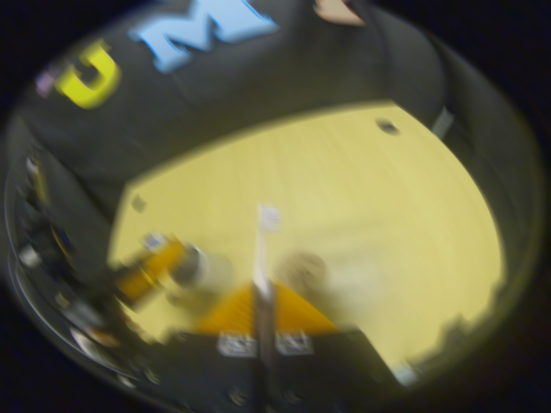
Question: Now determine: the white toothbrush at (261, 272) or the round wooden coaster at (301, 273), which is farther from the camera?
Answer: the round wooden coaster

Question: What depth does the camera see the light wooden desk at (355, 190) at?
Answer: 36.4 centimetres

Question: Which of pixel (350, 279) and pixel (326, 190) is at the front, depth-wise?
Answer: pixel (350, 279)

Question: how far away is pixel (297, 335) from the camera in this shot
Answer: 6.7 centimetres

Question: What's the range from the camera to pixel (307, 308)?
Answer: 10.1 centimetres

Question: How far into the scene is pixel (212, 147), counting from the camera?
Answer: 61.8 centimetres

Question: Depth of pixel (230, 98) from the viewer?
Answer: 47.0 centimetres

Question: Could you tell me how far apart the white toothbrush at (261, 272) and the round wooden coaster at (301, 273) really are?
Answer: 18.3 centimetres

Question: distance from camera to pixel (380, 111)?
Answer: 48.6 centimetres

